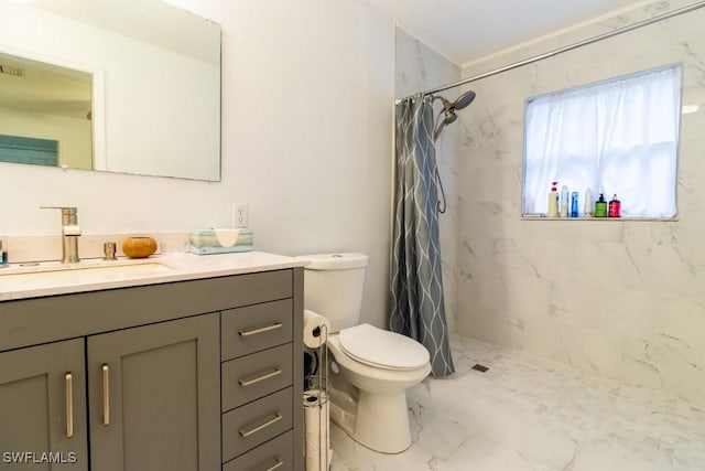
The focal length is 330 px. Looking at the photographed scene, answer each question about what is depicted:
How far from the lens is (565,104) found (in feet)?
7.47

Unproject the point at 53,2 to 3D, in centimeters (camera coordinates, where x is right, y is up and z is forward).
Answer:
(-103, 80, 113)

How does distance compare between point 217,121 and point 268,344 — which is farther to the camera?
point 217,121

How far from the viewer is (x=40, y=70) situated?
3.64 feet

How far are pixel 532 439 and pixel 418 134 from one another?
173 cm

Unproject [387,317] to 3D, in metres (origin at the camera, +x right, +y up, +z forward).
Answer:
(0.24, -0.57, 2.29)

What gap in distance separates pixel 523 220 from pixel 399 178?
1038 mm

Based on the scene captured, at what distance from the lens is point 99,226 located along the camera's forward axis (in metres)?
1.21

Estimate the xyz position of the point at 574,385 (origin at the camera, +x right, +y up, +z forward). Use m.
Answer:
(1.38, -0.93, 2.04)

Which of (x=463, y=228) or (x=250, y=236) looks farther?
(x=463, y=228)

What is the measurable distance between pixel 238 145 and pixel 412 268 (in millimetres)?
1259

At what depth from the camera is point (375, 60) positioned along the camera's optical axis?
2.11 meters

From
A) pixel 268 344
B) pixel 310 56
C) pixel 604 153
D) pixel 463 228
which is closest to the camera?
pixel 268 344

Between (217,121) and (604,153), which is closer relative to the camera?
(217,121)

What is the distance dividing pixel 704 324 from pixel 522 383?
100 cm

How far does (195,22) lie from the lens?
55.2 inches

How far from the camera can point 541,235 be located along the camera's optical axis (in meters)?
2.38

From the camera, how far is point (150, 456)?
2.78 ft

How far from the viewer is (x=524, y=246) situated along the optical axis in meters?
2.46

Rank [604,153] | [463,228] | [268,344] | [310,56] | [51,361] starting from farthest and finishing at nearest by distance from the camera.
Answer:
[463,228] > [604,153] > [310,56] > [268,344] > [51,361]

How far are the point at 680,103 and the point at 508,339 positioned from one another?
1817 mm

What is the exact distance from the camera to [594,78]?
6.98ft

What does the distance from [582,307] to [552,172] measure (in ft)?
3.12
